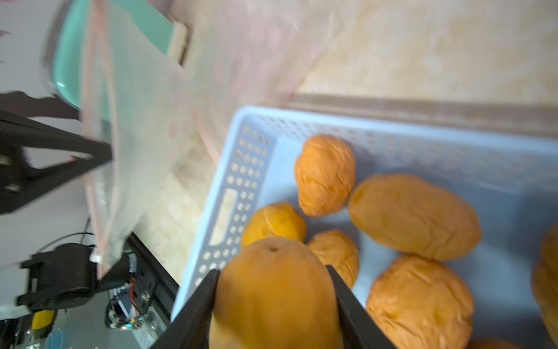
Please report the distance between the lens and the smooth orange potato at (273, 296).
1. 4.3 cm 2. 6.9 cm 3. 11.2 cm 4. 2.6 cm
2
Find which of the spot at pixel (384, 257) and the spot at pixel (438, 151) lies farther from the camera.
1. the spot at pixel (438, 151) 2. the spot at pixel (384, 257)
2
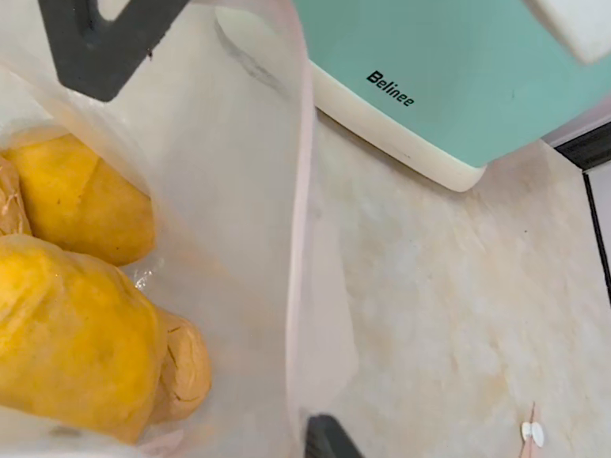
Please report the distance between the lens and the spot at pixel (477, 121).
1. 10.3 cm 2. 44.5 cm 3. 16.8 cm 4. 27.3 cm
2
Find which of the spot at pixel (558, 338) and the spot at pixel (88, 418) lies farther from the camera.
1. the spot at pixel (558, 338) 2. the spot at pixel (88, 418)
1
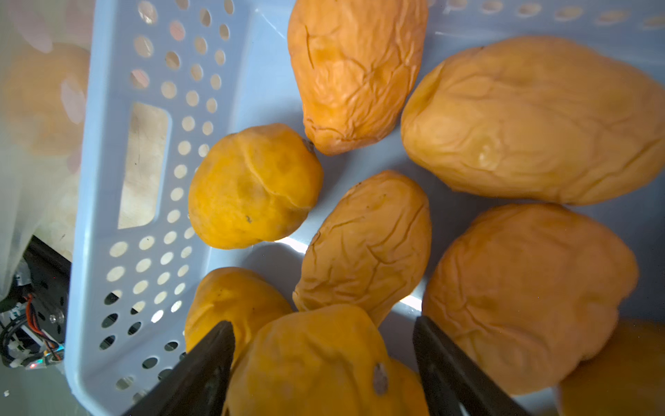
Please report the distance between the lens and the pale blue perforated basket at (108, 180).
1. 11.9 cm 2. 19.4 cm
1
Find which of the spot at pixel (259, 155) and the spot at pixel (129, 352) lies farther from the camera.
1. the spot at pixel (259, 155) 2. the spot at pixel (129, 352)
2
